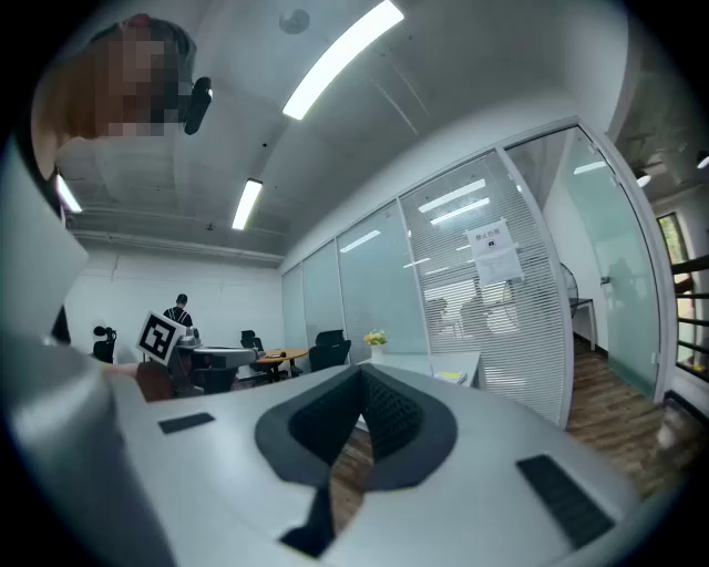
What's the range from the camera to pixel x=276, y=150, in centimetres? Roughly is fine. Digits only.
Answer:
210
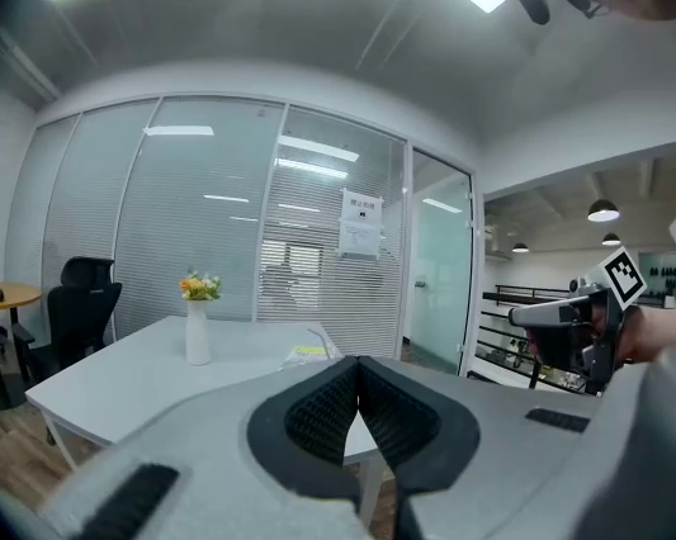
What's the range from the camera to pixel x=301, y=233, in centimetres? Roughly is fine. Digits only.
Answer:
128
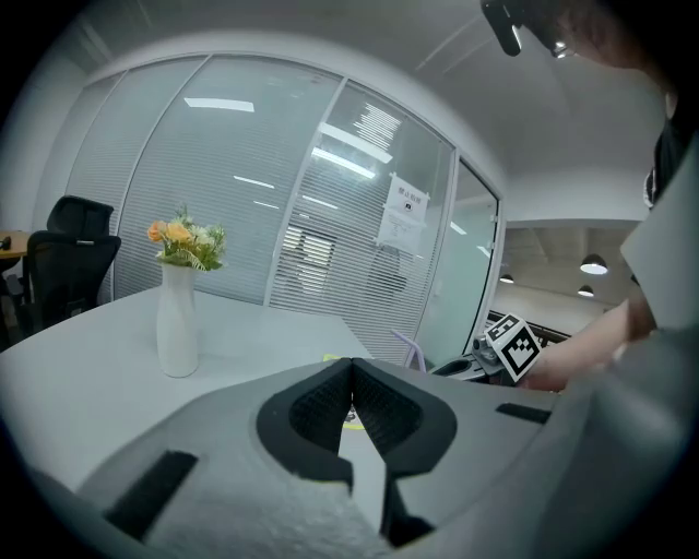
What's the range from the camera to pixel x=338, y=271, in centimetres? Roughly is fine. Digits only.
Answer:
94
